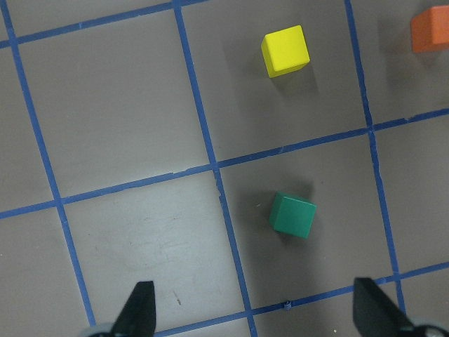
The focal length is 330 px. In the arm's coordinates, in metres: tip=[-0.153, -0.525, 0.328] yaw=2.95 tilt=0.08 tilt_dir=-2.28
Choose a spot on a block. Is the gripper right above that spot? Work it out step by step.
Block: pixel (284, 48)
Going straight down, the gripper lands at: (228, 197)
Error right in the picture ≈ 0.076 m
Error up in the picture ≈ 0.202 m
Picture right, in the arm's axes = (cos(yaw), sin(yaw)) = (cos(2.95), sin(2.95)) = (-0.982, 0.190)
Picture up, in the arm's axes = (-sin(yaw), cos(yaw)) = (-0.190, -0.982)
Move = error right × picture right + error up × picture up = 0.076 × (-0.982, 0.190) + 0.202 × (-0.190, -0.982) = (-0.113, -0.184) m
Goal = tip + move = (-0.153, -0.525) + (-0.113, -0.184) = (-0.266, -0.709) m
Distance to move = √((-0.113)² + (-0.184)²) = 0.216 m
Lined up (within 0.02 m)? 0.216 ≥ 0.02, so no
